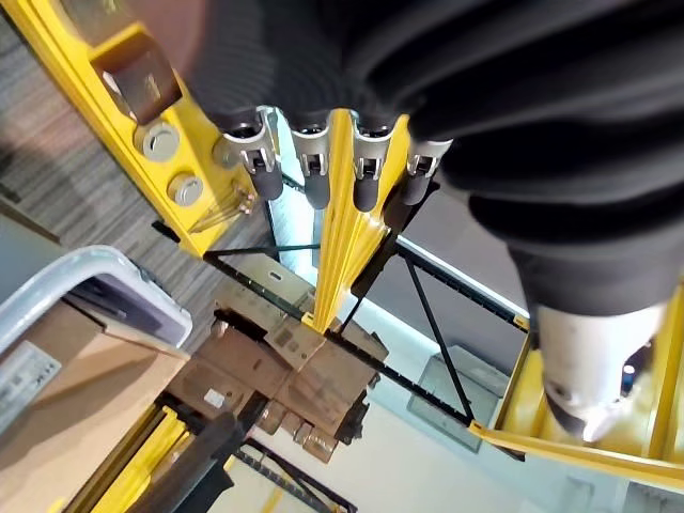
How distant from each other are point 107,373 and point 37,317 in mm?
99

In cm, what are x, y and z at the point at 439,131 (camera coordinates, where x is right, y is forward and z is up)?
(1.8, 6.6, 2.8)

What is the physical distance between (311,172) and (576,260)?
0.376ft

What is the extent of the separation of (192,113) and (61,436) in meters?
0.642

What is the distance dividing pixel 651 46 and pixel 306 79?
59 millimetres

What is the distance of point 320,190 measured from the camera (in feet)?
0.537

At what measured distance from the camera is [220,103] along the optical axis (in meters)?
0.085

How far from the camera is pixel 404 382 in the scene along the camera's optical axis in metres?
1.094

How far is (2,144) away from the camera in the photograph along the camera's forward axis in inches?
25.54

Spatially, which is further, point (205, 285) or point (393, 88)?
point (205, 285)

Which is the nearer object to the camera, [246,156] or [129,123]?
[246,156]

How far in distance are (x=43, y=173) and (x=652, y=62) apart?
1.031 meters

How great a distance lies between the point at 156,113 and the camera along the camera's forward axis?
2.036 ft

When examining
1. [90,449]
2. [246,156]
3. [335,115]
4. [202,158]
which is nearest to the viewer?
[246,156]

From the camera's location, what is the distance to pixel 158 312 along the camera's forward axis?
0.510 m

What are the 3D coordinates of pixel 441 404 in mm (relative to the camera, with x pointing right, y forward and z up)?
(296, 1076, -413)

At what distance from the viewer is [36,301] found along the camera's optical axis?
0.352 metres

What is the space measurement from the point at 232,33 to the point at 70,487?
2.240ft

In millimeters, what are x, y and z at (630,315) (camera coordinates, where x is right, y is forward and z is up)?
(61, 73, -9)

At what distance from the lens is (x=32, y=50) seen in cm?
60.4

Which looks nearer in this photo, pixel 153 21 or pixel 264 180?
pixel 153 21

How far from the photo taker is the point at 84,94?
0.533 meters

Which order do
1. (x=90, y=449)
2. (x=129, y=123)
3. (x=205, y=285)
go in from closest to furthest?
(x=90, y=449)
(x=129, y=123)
(x=205, y=285)
